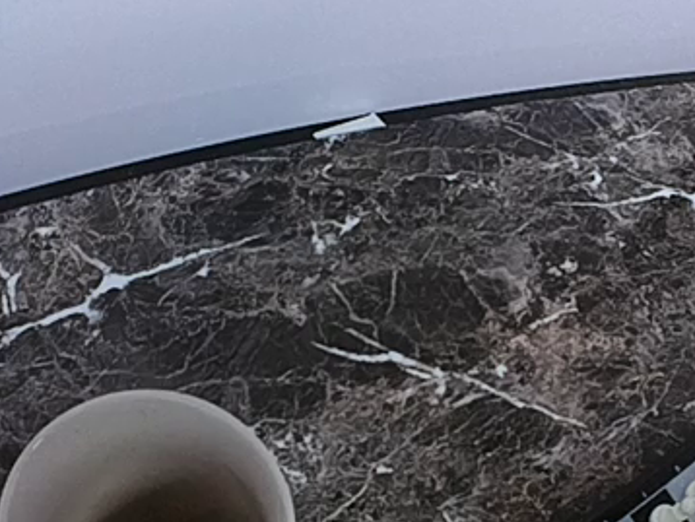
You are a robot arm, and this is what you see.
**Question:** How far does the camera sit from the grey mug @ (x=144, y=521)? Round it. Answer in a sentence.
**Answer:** The estimated depth of the grey mug @ (x=144, y=521) from the camera is 11 inches.

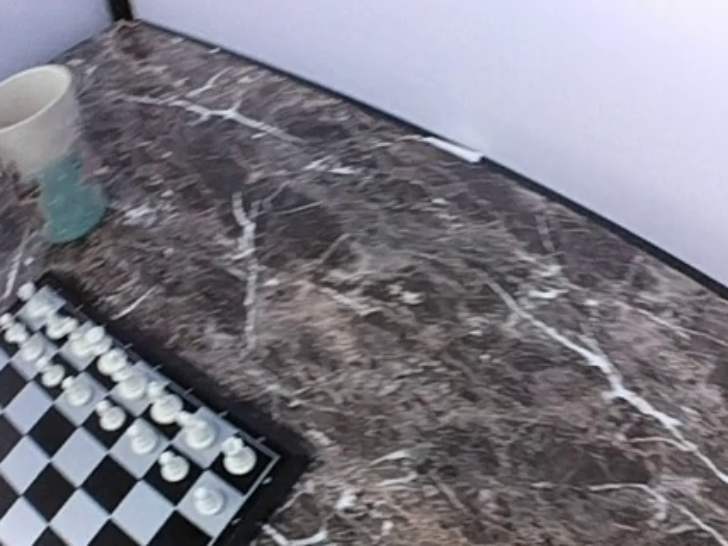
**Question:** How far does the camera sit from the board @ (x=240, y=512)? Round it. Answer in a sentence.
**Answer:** The estimated depth of the board @ (x=240, y=512) from the camera is 13 inches.

